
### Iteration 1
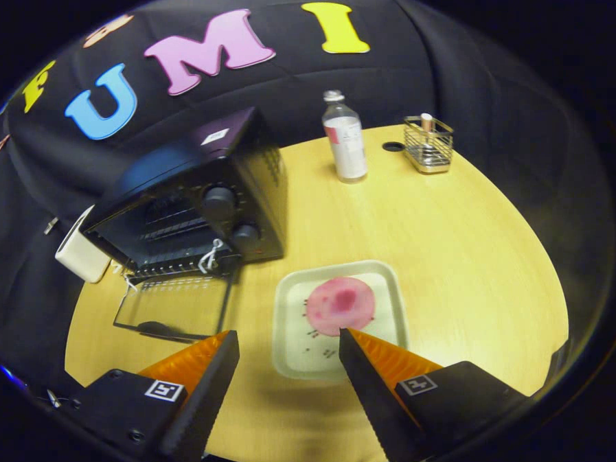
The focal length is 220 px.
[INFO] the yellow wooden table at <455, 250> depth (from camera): 264 millimetres
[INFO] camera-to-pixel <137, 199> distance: 212 millimetres
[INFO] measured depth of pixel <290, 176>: 478 millimetres

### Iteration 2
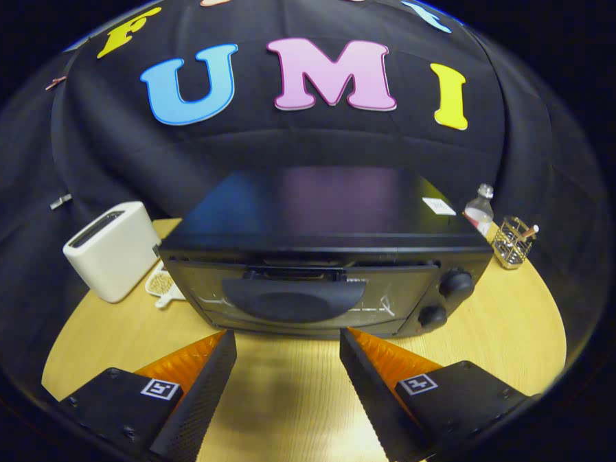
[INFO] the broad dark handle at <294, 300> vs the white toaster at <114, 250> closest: the broad dark handle
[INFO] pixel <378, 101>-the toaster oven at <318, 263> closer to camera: the toaster oven at <318, 263>
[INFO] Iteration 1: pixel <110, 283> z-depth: 402 millimetres
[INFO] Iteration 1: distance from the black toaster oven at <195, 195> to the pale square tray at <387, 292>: 258 millimetres
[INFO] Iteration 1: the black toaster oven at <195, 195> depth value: 223 millimetres
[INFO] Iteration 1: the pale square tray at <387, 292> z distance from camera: 252 millimetres
